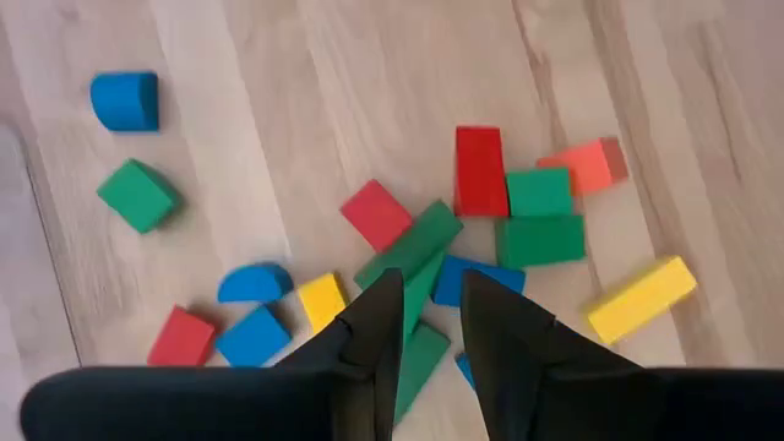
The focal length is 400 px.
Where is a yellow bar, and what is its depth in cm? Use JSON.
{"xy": [638, 301], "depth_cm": 25.0}
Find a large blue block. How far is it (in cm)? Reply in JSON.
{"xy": [124, 91], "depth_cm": 23.8}
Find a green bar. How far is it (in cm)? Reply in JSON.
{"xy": [436, 227], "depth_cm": 24.7}
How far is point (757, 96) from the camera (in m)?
0.269
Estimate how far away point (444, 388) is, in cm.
26.2
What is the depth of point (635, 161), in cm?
26.6
